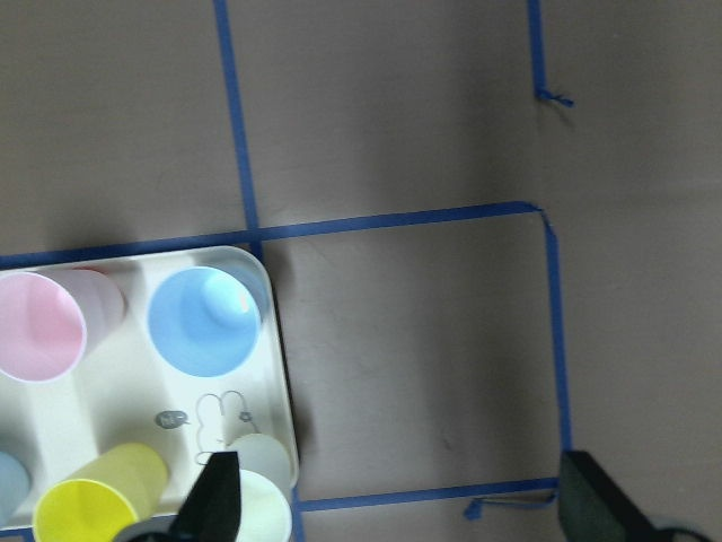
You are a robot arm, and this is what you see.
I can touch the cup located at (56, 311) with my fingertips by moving twenty-three centimetres to the left, one centimetre up and twenty-one centimetres forward.
